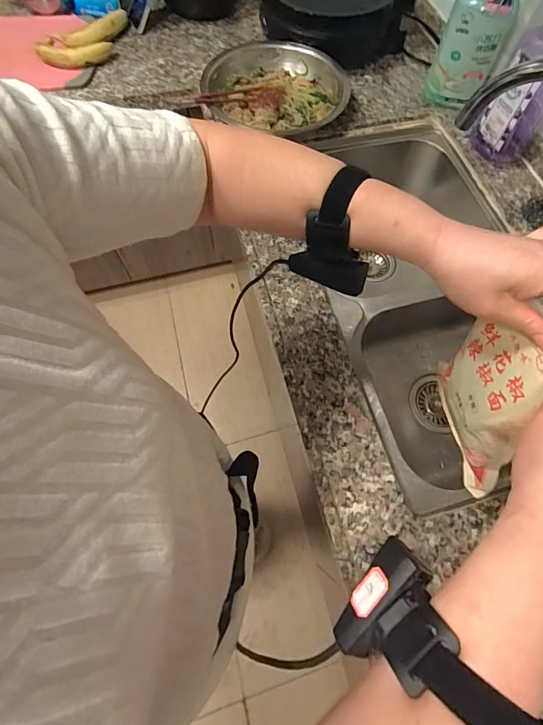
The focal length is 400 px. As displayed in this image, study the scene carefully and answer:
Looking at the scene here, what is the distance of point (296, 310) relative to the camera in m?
0.616

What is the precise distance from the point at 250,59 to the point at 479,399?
2.739 feet

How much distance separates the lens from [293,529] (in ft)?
4.234

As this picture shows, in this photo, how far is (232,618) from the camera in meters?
0.390

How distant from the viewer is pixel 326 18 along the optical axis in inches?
27.92

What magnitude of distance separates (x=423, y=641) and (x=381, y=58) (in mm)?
1046

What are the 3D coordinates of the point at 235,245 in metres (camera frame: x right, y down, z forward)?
(-0.131, -0.452, 1.460)

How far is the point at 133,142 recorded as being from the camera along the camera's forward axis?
0.251m

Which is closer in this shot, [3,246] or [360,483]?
[3,246]

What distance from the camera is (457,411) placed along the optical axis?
1.298 feet

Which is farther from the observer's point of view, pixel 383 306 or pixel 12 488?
pixel 383 306

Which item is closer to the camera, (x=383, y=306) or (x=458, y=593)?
(x=458, y=593)

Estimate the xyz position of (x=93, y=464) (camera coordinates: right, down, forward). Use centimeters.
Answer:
(-8.6, 4.6, 21.3)

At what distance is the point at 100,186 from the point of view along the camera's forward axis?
0.774 feet

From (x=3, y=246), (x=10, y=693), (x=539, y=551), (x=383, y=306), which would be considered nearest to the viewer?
(x=10, y=693)

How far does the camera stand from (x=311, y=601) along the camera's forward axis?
1203 millimetres

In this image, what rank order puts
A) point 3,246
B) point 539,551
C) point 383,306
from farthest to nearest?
point 383,306
point 539,551
point 3,246

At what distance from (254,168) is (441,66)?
2.378 ft

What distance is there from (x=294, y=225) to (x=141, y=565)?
249 millimetres

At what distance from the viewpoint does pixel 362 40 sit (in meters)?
0.766

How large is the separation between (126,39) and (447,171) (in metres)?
0.810

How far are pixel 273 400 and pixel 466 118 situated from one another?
3.298 feet

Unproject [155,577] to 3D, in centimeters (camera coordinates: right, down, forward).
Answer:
(-6.0, 11.0, 23.8)
